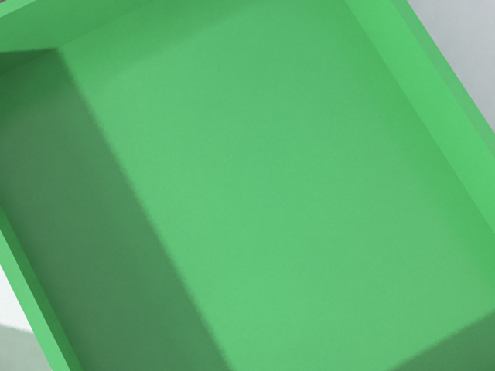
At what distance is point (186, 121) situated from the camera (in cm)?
45.2

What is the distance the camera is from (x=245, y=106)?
0.455 m

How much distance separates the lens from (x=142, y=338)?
0.424m

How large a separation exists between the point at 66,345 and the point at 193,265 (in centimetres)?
6.5

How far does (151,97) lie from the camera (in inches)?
17.94

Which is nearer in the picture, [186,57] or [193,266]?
[193,266]

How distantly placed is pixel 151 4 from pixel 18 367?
0.586 feet

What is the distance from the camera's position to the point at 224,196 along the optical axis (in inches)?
17.40

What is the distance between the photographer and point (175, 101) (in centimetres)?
45.5

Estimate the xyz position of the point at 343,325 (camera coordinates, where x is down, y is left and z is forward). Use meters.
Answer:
(0.060, -0.041, 0.426)

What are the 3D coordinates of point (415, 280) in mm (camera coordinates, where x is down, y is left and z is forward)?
(42, -74, 432)

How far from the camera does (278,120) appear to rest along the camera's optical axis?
0.453 m

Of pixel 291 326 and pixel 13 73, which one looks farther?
pixel 13 73

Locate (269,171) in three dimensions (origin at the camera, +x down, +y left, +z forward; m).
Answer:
(-0.006, -0.010, 0.446)

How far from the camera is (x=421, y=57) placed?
0.417m

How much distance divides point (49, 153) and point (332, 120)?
130 millimetres

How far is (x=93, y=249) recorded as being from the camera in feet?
1.427

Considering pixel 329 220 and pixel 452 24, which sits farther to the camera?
pixel 452 24

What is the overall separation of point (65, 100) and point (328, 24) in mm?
128
